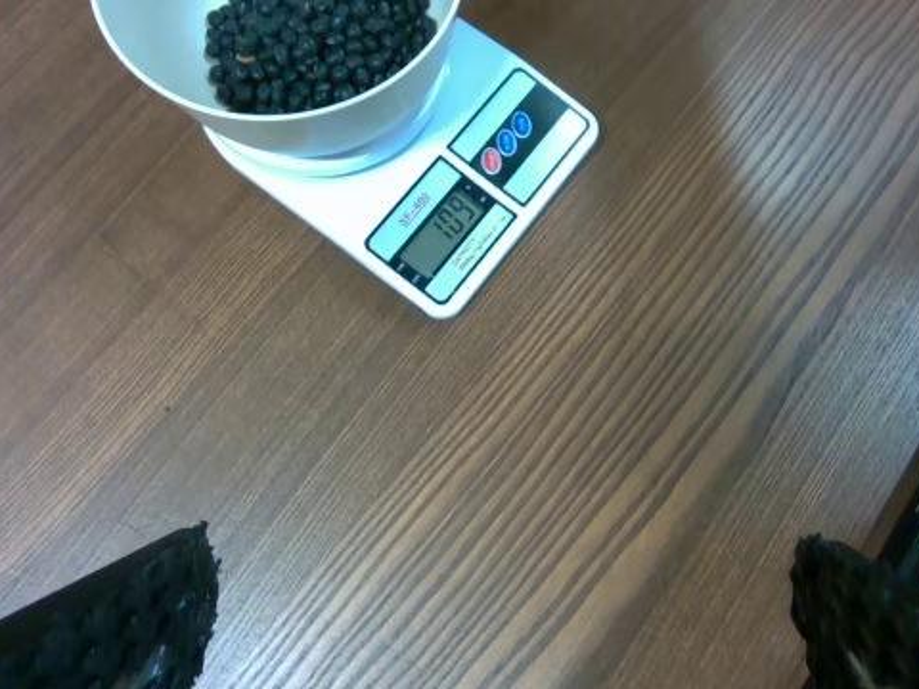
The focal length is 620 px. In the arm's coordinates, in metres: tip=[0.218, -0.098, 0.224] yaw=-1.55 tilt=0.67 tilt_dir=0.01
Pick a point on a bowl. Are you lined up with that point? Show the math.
Bowl: pixel (154, 29)
Where the gripper would land if lowered vertically: (513, 507)
Offset right in the picture ≈ -0.176 m
Offset up in the picture ≈ 0.224 m
Picture right, in the arm's axes = (cos(yaw), sin(yaw)) = (cos(-1.55), sin(-1.55)) = (0.021, -1.000)
Picture up, in the arm's axes = (-sin(yaw), cos(yaw)) = (1.000, 0.021)
Move = offset right × picture right + offset up × picture up = -0.176 × (0.021, -1.000) + 0.224 × (1.000, 0.021) = (0.220, 0.181) m
New position = tip + move = (0.218, -0.098) + (0.220, 0.181) = (0.438, 0.083) m
Distance to move = √(0.220² + 0.181²) = 0.285 m
Lined up (within 0.02 m)? 0.285 ≥ 0.02, so no
